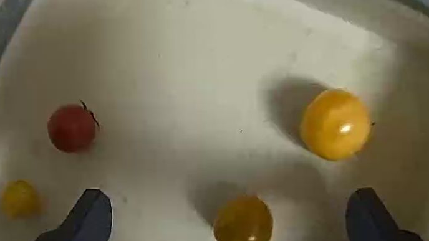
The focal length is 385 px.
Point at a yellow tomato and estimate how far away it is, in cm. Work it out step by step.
Location: (243, 224)
Edge pixels: (212, 225), (273, 225)
Size in the image = 273 - 212 = 61 px
True size ≈ 2.2 cm
Distance from the camera = focal length · true size / size in the image = 385 · 2.2 / 61 = 13.9 cm
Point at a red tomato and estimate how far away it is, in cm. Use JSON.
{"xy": [73, 128], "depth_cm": 16.3}
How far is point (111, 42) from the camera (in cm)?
18.7
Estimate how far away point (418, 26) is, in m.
0.118
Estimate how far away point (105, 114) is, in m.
0.178
